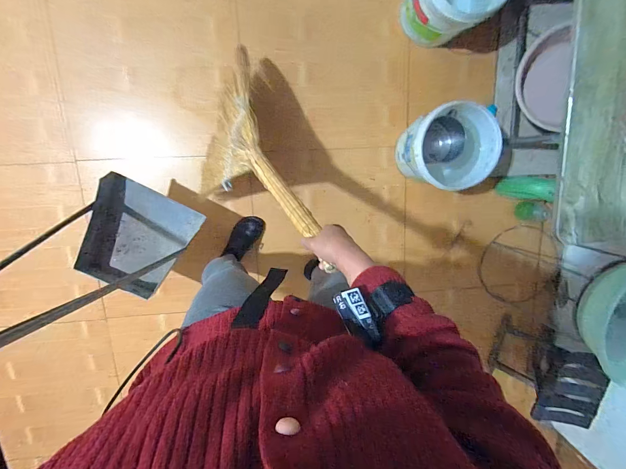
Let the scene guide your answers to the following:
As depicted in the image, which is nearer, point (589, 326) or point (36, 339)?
point (589, 326)

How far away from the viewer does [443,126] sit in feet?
3.27

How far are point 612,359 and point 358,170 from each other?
1.20m

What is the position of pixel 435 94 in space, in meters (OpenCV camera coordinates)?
(0.467, -0.533, 1.146)

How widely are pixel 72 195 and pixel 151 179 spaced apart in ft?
0.93

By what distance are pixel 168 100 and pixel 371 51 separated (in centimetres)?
77.3

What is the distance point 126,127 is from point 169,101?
0.18 m

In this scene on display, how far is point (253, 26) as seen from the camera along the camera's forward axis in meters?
1.07

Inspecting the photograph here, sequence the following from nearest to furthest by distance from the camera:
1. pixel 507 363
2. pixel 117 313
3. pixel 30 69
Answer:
pixel 30 69, pixel 117 313, pixel 507 363

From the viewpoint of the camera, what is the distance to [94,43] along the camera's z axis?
101.0 cm

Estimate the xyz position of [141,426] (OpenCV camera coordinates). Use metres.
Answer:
(-0.112, 0.125, 0.197)

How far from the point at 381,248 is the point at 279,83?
75.4 centimetres

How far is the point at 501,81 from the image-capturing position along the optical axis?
1.19m

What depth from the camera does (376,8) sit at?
1.08 metres

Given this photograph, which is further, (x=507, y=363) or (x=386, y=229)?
(x=507, y=363)

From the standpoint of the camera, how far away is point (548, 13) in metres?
1.01

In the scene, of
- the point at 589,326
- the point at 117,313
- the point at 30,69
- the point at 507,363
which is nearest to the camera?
the point at 589,326

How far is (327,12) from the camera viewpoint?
1.09m

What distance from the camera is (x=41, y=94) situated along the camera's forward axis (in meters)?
1.05

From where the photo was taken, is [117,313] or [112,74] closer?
[112,74]

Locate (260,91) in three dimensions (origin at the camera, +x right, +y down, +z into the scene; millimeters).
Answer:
(-190, -514, 1083)

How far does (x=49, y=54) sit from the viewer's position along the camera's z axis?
40.43 inches

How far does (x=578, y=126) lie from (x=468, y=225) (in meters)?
0.64
